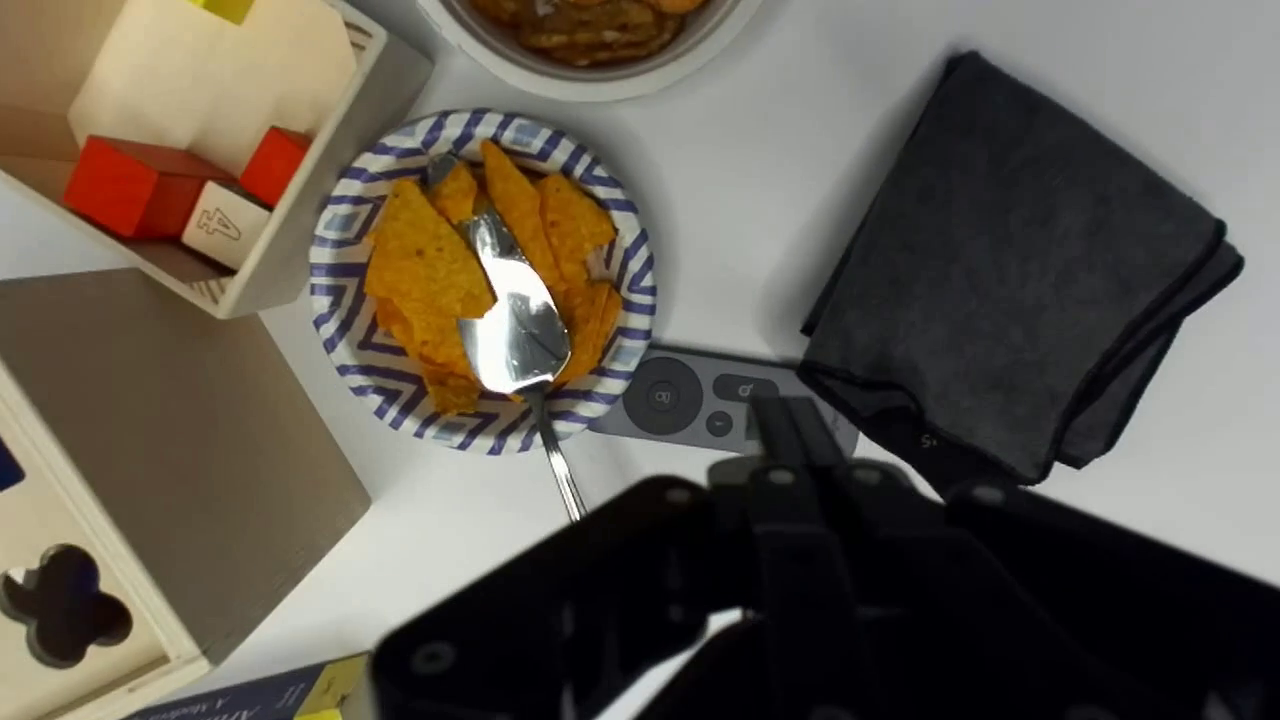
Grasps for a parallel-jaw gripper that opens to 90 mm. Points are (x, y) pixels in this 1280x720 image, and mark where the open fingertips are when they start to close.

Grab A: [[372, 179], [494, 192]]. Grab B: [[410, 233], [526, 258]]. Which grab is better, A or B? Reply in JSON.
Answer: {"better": "A", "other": "finger_hits_object"}

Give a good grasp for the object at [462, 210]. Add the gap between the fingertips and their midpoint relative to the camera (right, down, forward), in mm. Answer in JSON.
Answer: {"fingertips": [[372, 192], [491, 210]], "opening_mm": 50, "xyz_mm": [-90, -69, 311]}

